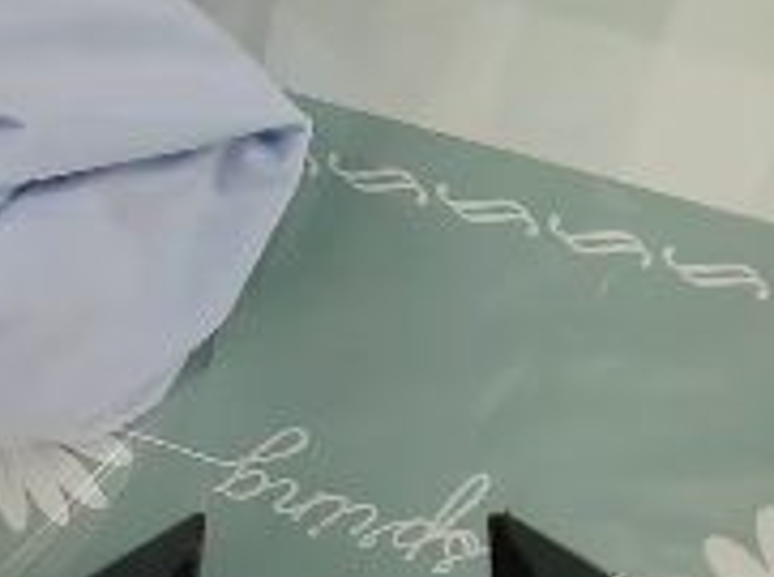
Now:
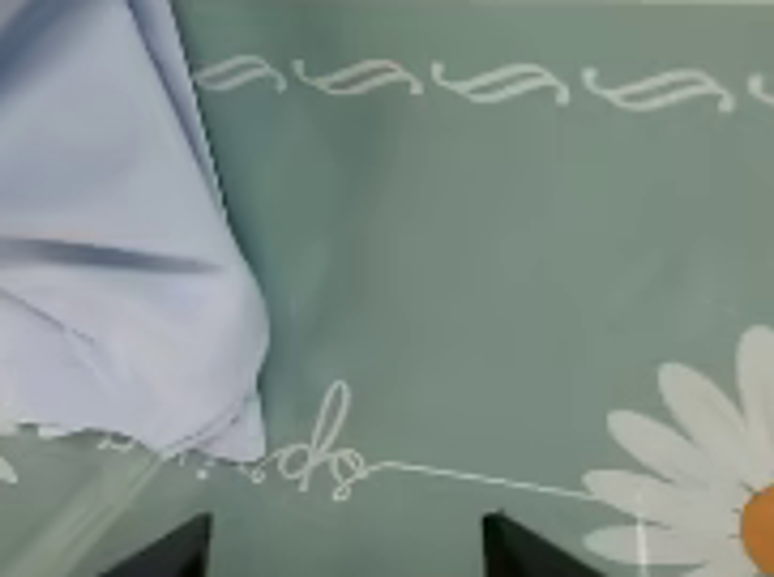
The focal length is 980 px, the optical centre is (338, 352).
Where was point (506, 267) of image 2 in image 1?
[657, 395]
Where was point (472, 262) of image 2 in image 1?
[629, 386]
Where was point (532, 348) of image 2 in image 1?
[657, 464]
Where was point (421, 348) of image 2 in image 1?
[559, 447]
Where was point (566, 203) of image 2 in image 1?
[724, 355]
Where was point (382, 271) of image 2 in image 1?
[547, 378]
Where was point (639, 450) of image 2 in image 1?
[721, 561]
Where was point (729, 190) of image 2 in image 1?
out of view
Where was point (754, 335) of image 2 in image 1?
out of view
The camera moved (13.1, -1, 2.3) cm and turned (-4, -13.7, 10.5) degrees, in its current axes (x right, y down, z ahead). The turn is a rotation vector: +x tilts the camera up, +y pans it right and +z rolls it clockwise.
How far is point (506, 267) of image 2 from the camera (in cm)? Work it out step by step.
In image 1: (657, 395)
Lens distortion: small
Without the rotation = (657, 395) rotated by (4, 13.7, -10.5) degrees = (940, 238)
Parallax in x = 940 − 506 = 434 px
Pixels from centre = 940 − 338 = 602 px
Depth = (focal length × move right − pixels from centre × move ahead) / parallax = (980 × 13.1 − 602 × 2.3) / 434 = (12838 − 1384.6) / 434 = 11453.4 / 434 = 26.4 cm
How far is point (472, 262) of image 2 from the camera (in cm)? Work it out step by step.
In image 1: (629, 386)
Lens distortion: small
Without the rotation = (629, 386) rotated by (4, 13.7, -10.5) degrees = (904, 235)
Parallax in x = 904 − 472 = 432 px
Pixels from centre = 904 − 338 = 566 px
Depth = (focal length × move right − pixels from centre × move ahead) / parallax = (980 × 13.1 − 566 × 2.3) / 432 = (12838 − 1301.8) / 432 = 11536.2 / 432 = 26.7 cm
